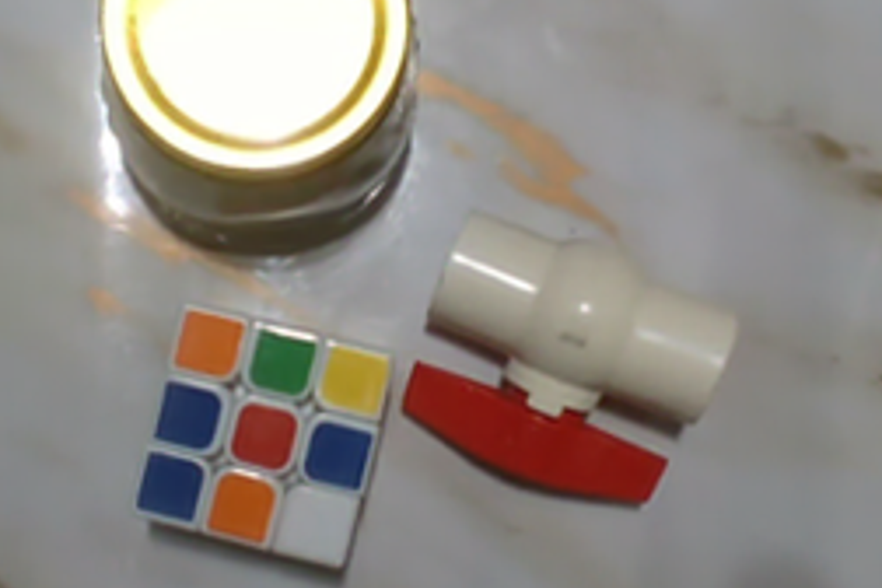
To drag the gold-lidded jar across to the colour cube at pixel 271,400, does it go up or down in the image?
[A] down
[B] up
[A] down
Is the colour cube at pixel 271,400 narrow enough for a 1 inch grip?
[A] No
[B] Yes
[A] No
